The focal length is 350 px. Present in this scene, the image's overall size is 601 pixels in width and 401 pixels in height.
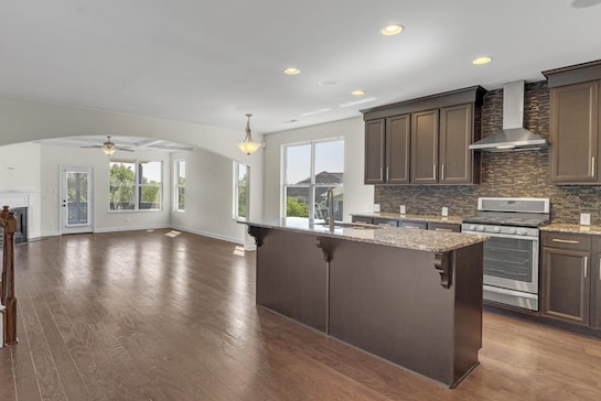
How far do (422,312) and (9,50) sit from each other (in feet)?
14.0

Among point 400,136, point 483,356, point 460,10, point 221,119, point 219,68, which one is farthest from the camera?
point 221,119

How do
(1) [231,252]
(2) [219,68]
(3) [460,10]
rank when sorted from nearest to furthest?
1. (3) [460,10]
2. (2) [219,68]
3. (1) [231,252]

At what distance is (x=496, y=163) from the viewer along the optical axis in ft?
14.8

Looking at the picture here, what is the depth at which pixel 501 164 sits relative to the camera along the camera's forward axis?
447 cm

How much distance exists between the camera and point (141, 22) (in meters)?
2.58

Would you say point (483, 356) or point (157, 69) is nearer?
point (483, 356)

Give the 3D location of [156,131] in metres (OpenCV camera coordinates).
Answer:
(-2.57, -1.23, 6.05)

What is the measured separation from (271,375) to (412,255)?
1383mm

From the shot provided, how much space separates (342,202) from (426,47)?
137 inches

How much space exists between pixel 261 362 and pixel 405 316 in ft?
3.88

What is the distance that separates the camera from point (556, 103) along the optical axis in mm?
3755

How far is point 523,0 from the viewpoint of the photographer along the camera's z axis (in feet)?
7.55

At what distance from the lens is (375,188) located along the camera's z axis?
5.76m

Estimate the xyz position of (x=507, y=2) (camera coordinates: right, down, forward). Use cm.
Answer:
(139, -133, 233)

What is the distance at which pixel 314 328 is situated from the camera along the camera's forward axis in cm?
344

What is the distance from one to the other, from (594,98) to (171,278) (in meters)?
5.62

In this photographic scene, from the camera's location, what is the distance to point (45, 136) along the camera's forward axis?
5006 mm

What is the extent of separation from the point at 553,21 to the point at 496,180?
227 centimetres

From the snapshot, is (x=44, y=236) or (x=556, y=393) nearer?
(x=556, y=393)

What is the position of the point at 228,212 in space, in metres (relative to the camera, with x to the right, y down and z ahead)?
(-1.85, 0.29, 8.87)

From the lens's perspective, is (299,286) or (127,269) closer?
(299,286)

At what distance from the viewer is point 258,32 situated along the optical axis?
2.76 m
